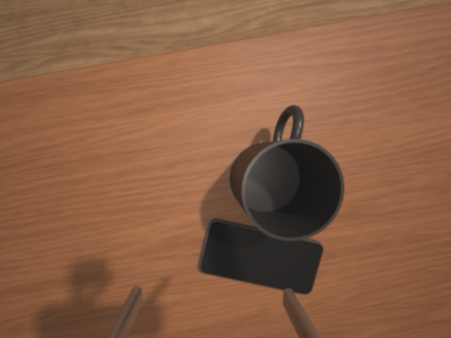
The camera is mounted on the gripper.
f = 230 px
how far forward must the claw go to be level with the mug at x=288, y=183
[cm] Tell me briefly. Looking down the gripper's axis, the fingertips are behind the mug at x=288, y=183 by 19.4 cm.
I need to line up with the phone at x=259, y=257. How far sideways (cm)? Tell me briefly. The off-center distance of the phone at x=259, y=257 from the gripper centerline is 6.5 cm right.
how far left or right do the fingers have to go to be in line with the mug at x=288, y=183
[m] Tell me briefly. The off-center distance of the mug at x=288, y=183 from the gripper centerline is 0.100 m right.
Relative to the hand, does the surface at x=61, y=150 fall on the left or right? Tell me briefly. With respect to the fingers, the surface at x=61, y=150 is located on the left.
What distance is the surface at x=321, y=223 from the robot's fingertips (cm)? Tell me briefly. Distance from the claw tips to the surface at x=321, y=223 is estimated at 14.9 cm.
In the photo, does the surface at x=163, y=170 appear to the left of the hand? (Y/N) Y
